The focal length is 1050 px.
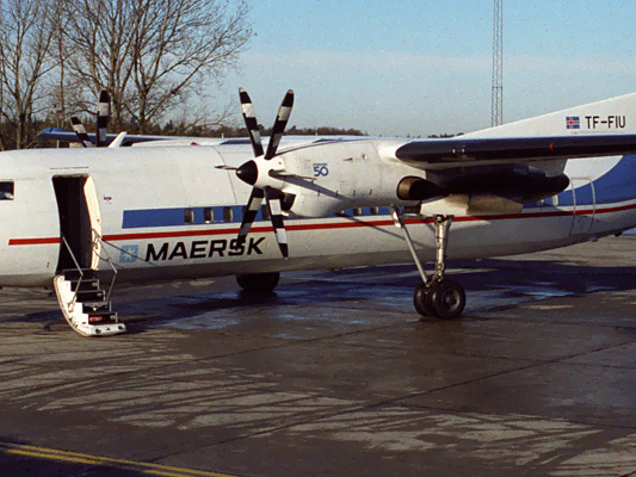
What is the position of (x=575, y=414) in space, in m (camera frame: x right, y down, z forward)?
(3.15, 2.15, 12.74)

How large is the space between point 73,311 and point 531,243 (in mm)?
9979

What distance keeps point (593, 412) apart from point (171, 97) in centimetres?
3883

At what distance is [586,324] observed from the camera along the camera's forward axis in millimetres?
19736

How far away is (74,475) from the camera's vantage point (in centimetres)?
1044

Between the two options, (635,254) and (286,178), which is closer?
(286,178)

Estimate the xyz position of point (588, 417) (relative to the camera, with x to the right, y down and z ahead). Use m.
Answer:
(3.26, 2.16, 12.56)

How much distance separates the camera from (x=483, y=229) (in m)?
21.8

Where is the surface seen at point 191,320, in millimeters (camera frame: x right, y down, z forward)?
(-2494, 1612, 20734)

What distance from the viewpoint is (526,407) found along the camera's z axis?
13.2 m

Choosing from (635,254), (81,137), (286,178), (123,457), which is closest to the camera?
(123,457)

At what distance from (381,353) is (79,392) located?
5.11 meters

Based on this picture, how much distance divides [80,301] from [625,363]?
30.7 feet

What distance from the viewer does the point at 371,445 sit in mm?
11454

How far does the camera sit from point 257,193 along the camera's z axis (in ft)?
62.1

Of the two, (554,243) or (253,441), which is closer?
(253,441)

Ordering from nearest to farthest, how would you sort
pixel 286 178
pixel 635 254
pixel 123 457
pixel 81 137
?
1. pixel 123 457
2. pixel 286 178
3. pixel 81 137
4. pixel 635 254

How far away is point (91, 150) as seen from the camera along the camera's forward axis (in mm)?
19777

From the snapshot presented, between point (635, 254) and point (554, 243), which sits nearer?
point (554, 243)

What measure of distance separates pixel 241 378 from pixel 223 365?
40.8 inches

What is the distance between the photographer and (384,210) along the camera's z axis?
2147 cm

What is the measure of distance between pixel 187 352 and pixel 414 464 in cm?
721

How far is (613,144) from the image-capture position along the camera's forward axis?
59.4 feet
